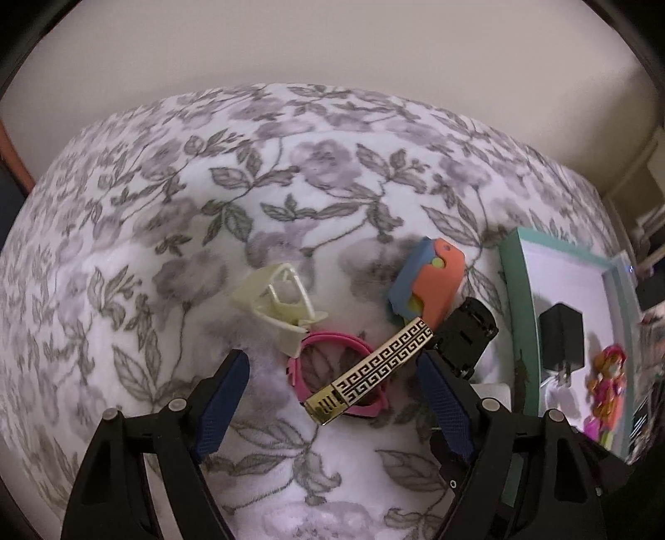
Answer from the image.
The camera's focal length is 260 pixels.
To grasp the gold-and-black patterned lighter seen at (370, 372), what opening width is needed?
Approx. 1.5 cm.
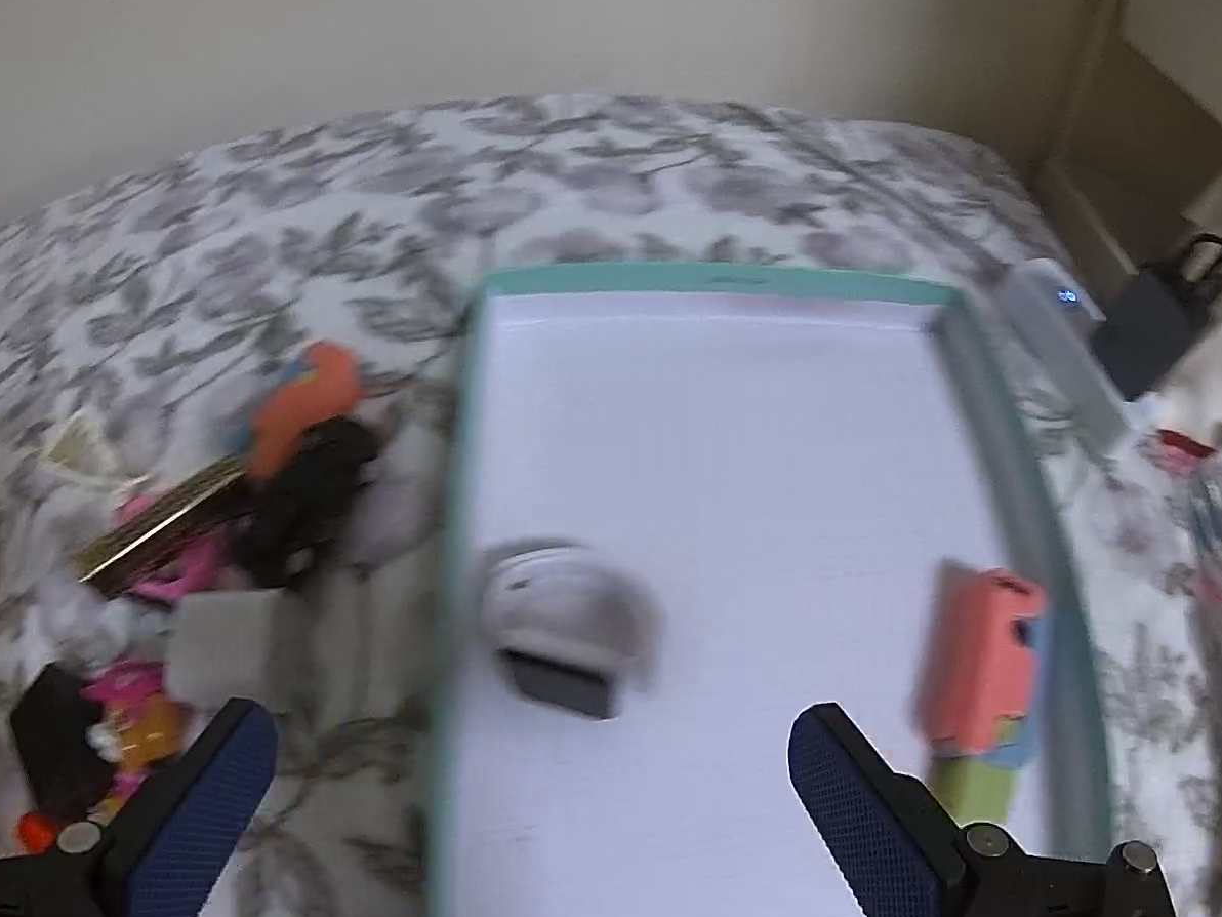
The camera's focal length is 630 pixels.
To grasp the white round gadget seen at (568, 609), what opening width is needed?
Approx. 5.7 cm.
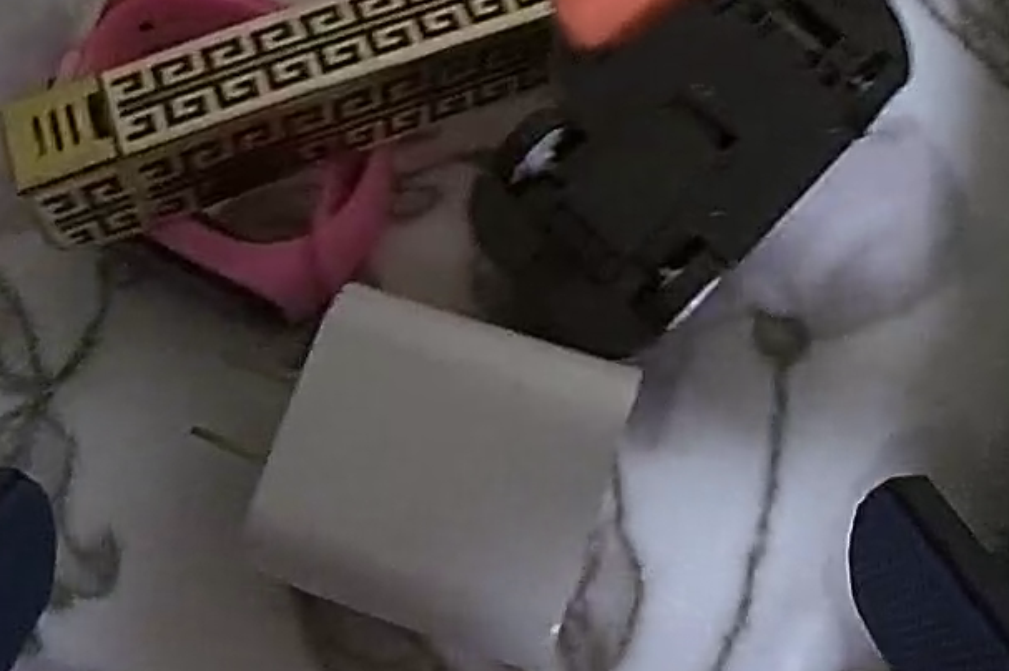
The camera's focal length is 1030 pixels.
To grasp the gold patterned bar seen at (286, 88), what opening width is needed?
Approx. 2.3 cm.
